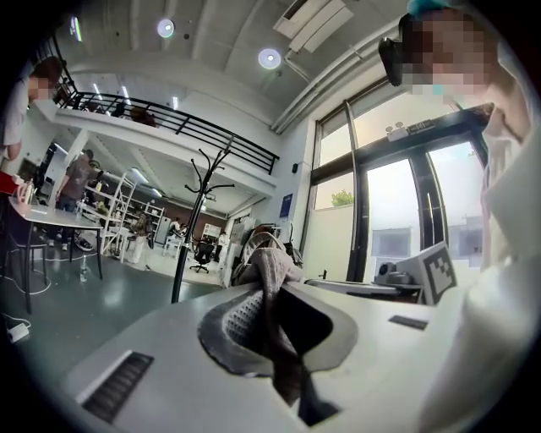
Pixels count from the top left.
(1) Could you figure out which of pixel <361, 217> and pixel <305, 207> is farther away? Answer in a sentence.
Solution: Of pixel <361, 217> and pixel <305, 207>, the camera is farther from pixel <305, 207>.
(2) Tell me how far into the scene pixel <263, 205> sits, measured from the camera. (Unit: m) Answer in a sentence.
Solution: The range from the camera to pixel <263, 205> is 3.44 m.
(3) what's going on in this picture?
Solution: it's a fisheye view of a bright, high-ceilinged workshop with a gripper holding some greyish fabric over a pale surface, a black coat rack behind it, people around and big glass doors on the right.
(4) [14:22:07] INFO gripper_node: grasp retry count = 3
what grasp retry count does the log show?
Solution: the log shows a grasp retry count of 3.
(5) The coat rack @ <193, 220> is how far from the camera? (Unit: m) Answer in a sentence.
Solution: Relative to the camera, the coat rack @ <193, 220> sits at a depth of 0.80 m.
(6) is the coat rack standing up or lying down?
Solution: standing upright
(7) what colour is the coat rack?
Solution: the coat rack is black.
